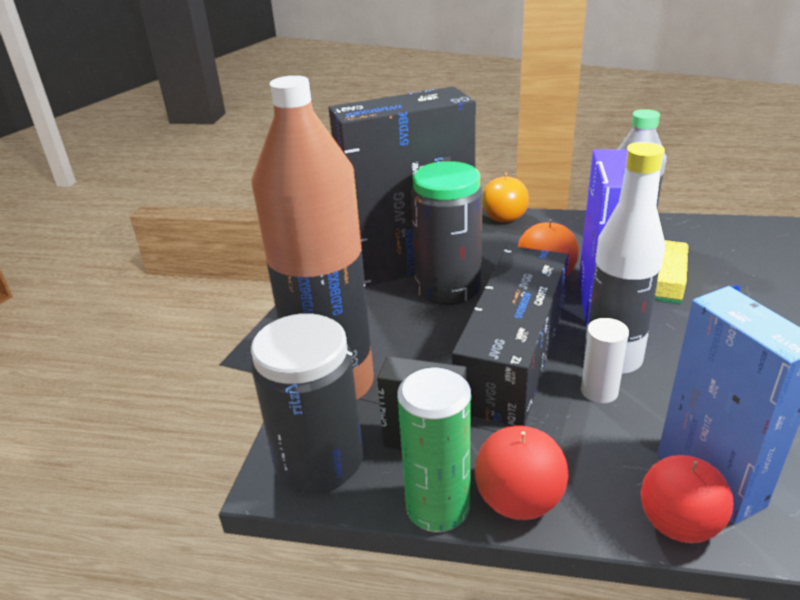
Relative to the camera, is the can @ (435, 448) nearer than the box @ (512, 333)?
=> Yes
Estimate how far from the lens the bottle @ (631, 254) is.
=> 24in
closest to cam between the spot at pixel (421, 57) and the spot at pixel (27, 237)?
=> The spot at pixel (27, 237)
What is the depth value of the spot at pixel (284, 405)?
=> 21in
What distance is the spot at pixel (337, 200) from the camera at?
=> 22in
